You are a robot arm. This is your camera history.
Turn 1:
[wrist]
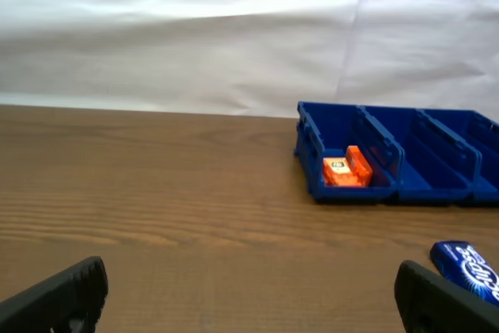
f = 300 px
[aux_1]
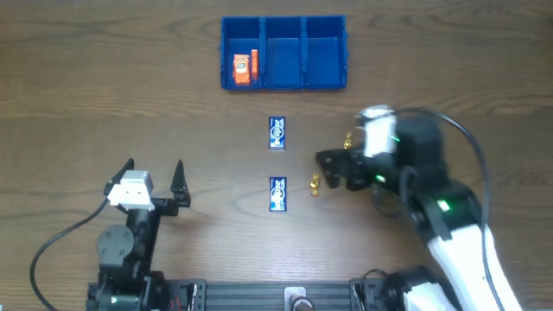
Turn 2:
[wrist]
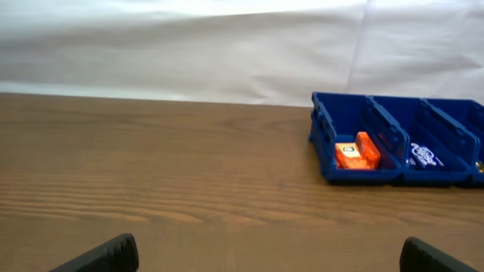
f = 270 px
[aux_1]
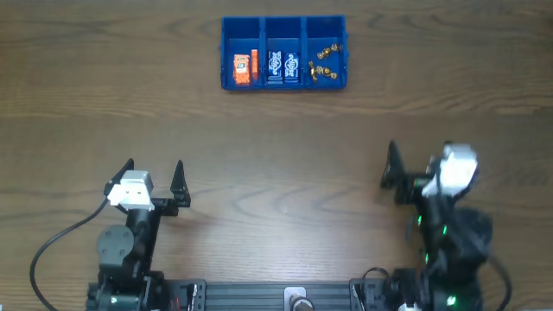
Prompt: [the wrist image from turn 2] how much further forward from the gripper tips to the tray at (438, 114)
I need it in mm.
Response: 352 mm

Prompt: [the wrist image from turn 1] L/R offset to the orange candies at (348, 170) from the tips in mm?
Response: right: 118 mm

